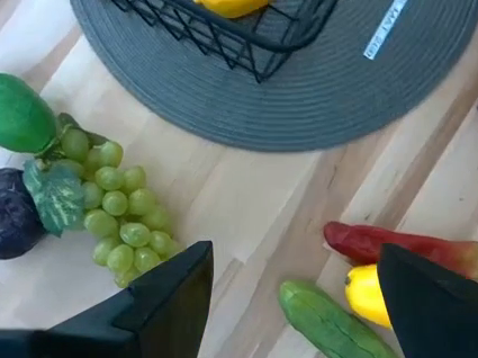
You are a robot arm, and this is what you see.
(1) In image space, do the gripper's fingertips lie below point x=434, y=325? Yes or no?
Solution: no
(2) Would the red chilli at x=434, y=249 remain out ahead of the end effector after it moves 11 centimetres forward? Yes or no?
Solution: yes
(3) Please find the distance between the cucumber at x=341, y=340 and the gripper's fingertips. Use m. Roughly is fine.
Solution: 0.18 metres
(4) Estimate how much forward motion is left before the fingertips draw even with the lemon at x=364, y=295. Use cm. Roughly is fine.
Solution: 13 centimetres
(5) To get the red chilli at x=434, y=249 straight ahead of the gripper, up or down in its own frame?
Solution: down
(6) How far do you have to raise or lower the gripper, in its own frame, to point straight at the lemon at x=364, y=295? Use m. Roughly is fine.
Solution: down by 0.10 metres
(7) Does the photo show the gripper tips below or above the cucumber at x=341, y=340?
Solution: above
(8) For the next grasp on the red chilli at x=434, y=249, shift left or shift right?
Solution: right
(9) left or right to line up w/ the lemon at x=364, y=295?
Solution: right
